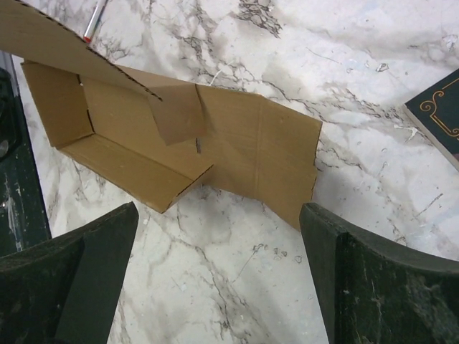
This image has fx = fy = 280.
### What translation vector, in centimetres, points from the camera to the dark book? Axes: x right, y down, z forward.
(14.0, -4.4, 19.1)

